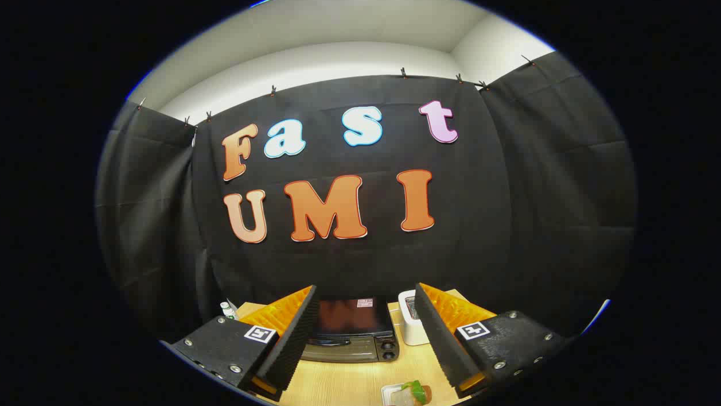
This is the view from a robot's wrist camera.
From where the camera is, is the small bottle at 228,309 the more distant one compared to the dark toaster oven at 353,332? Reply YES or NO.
YES
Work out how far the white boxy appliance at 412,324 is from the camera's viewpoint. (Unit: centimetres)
About 38.6 centimetres.
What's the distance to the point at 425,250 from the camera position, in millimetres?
Roughly 783 millimetres.
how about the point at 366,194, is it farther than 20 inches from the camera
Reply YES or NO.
YES
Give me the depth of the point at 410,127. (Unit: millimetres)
807 millimetres or so.
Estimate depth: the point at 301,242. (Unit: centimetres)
It's 80.4 centimetres away.
